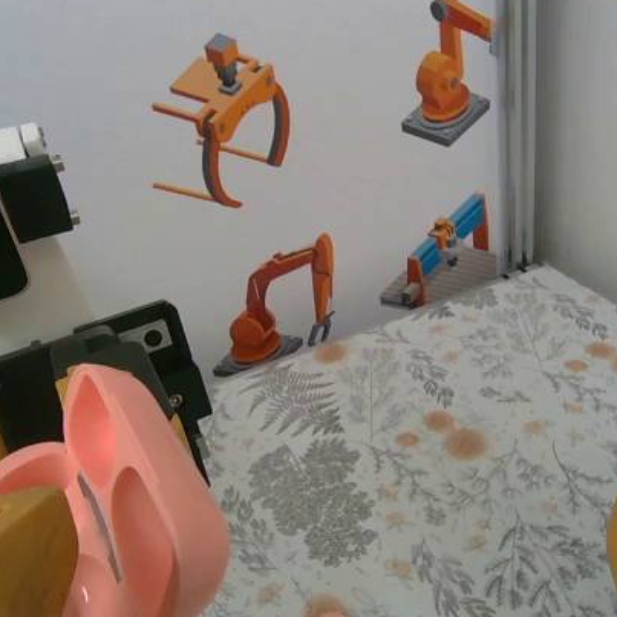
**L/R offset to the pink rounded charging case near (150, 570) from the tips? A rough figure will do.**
Approximately 0.03 m left.

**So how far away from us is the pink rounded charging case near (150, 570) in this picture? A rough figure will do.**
0.10 m from the camera.

